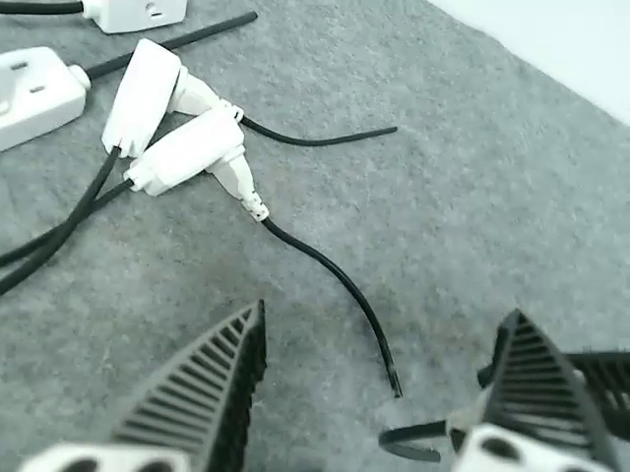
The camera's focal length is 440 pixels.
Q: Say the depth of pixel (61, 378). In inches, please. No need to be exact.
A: 7 in
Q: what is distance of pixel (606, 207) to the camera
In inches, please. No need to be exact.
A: 18 in
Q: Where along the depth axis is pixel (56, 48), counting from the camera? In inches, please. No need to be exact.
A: 8 in
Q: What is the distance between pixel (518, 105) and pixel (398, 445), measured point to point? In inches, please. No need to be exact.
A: 14 in
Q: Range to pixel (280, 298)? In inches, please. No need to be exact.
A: 9 in
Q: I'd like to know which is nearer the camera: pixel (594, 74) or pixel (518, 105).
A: pixel (518, 105)
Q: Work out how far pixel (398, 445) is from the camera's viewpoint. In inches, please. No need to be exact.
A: 9 in
